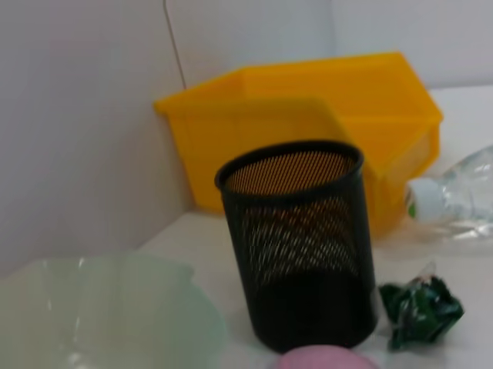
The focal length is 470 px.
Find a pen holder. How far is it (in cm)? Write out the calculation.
Position in the image: (300, 246)
Edge pixels: (235, 252), (370, 240)
Apparent size = √((370 − 235)² + (252 − 240)²) = 136 px
Actual size ≈ 7.7 cm
Depth = focal length × actual size / apparent size = 470 × 7.7 / 136 = 26.6 cm
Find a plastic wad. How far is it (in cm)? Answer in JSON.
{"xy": [420, 310], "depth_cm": 24.8}
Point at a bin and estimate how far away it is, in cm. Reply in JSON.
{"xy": [308, 108], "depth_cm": 33.4}
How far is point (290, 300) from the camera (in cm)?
26.1
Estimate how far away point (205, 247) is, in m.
0.409
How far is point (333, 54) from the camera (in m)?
0.769
